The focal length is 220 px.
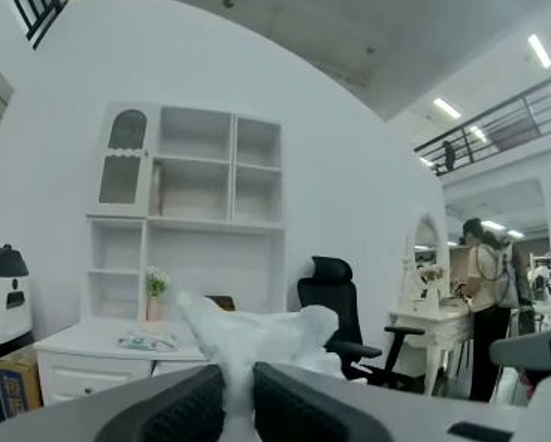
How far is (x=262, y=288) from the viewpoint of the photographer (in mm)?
1278

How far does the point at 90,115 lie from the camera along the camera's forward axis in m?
1.085

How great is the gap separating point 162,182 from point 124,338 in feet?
2.659

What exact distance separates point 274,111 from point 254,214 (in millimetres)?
778

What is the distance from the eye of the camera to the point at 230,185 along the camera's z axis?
3.590ft

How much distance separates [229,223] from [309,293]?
60.6 cm

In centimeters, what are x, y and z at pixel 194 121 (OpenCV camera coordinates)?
(-43.7, -57.8, 120.5)

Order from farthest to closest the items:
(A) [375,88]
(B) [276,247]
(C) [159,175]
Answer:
(A) [375,88], (B) [276,247], (C) [159,175]

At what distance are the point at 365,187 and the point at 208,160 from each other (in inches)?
48.54

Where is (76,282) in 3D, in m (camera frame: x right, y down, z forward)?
(-1.051, 0.295, 0.888)

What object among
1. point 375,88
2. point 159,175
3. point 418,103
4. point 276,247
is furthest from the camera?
point 375,88

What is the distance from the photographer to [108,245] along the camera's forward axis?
0.999m

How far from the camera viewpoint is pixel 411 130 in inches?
204.82

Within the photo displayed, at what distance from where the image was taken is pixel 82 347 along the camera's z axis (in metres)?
0.457

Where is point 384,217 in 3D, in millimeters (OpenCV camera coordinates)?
(884, -48, 1797)

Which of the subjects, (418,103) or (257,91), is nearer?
(257,91)

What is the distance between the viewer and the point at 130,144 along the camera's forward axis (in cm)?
94.6

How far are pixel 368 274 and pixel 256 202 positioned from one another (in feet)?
3.220

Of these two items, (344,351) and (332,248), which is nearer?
(344,351)

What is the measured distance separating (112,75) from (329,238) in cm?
184.1

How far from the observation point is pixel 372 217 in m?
1.739

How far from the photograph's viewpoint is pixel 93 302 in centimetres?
80.0
